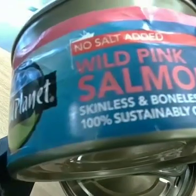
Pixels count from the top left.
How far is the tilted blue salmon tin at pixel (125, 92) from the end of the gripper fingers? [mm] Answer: 62 mm
